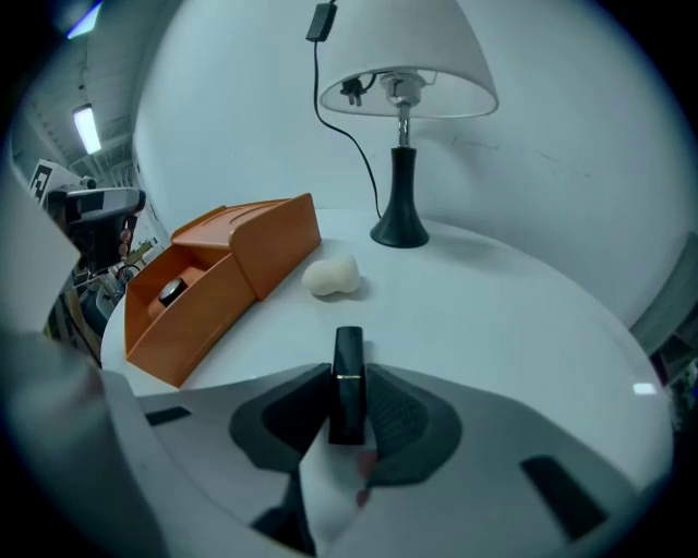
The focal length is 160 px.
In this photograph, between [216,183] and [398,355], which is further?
[216,183]

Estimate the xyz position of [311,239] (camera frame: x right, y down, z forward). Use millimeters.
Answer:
(-58, -62, 238)

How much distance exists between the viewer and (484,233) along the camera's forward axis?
0.285 metres

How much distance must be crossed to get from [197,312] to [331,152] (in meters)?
0.399

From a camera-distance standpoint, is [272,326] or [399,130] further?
[399,130]

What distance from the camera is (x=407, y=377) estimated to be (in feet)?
0.266

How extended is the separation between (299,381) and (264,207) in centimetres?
26.2

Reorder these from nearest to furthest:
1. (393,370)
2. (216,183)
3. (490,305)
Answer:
(393,370) → (490,305) → (216,183)

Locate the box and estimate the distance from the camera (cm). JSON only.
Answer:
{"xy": [206, 282], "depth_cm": 11.4}

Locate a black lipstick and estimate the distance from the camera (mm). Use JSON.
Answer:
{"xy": [346, 377], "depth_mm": 101}

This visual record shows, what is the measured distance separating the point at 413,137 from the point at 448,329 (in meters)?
0.337

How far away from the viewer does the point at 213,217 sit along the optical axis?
25.9 centimetres

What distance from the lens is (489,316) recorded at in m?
0.130

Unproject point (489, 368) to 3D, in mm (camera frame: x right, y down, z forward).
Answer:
(106, 67, 95)

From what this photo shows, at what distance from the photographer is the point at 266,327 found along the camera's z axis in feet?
0.472

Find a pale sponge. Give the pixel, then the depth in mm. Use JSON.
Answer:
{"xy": [331, 274], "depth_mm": 150}

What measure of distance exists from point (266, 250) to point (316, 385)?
14.2 centimetres

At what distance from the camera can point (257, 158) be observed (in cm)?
40.4

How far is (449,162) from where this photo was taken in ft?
0.798

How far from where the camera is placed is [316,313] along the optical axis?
0.504 ft
